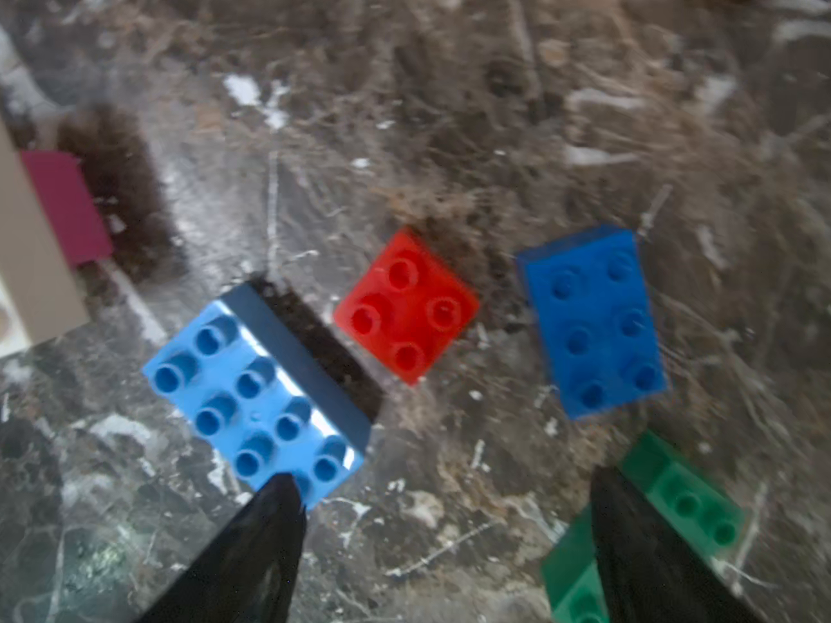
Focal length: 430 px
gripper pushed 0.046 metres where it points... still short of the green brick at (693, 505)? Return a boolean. False
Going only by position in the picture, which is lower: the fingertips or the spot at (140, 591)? The spot at (140, 591)
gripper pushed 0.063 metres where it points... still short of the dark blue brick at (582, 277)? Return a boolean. False
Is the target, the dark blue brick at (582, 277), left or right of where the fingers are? Right
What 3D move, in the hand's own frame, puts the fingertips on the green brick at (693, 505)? Right 0.077 metres / down 0.040 metres / forward 0.026 metres
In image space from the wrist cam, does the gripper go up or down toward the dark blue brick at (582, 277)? Up
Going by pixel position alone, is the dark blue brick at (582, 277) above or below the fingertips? Above
